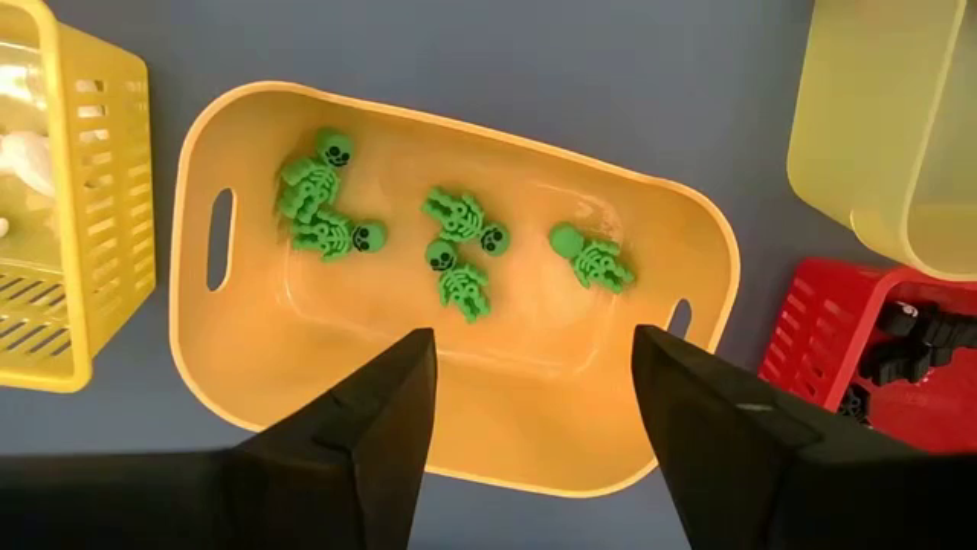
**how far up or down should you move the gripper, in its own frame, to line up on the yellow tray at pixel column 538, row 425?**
Shift 5.9 cm down.

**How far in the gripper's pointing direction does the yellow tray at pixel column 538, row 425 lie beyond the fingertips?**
About 5.3 cm, forward only.

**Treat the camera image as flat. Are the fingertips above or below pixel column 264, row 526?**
In the camera image, the fingertips are above pixel column 264, row 526.

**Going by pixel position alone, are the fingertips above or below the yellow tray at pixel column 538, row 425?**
In the camera image, the fingertips are above the yellow tray at pixel column 538, row 425.

